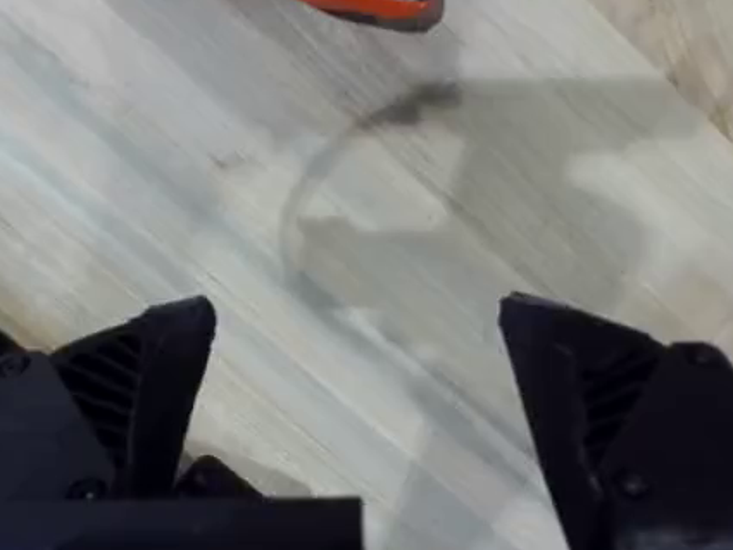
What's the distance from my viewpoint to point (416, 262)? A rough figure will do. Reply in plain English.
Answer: The camera is 400 mm from point (416, 262).
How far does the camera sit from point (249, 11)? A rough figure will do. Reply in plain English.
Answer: That's 364 mm.
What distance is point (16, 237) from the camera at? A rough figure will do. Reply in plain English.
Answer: Looks like 415 mm.
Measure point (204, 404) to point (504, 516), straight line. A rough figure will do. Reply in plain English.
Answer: Around 225 mm.
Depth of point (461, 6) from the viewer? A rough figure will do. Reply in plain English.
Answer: Point (461, 6) sits about 355 mm away.
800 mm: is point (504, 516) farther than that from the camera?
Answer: no
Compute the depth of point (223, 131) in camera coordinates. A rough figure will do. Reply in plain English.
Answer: 385 mm from the camera.
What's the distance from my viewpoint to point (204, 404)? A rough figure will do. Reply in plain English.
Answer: Point (204, 404) sits about 441 mm away.
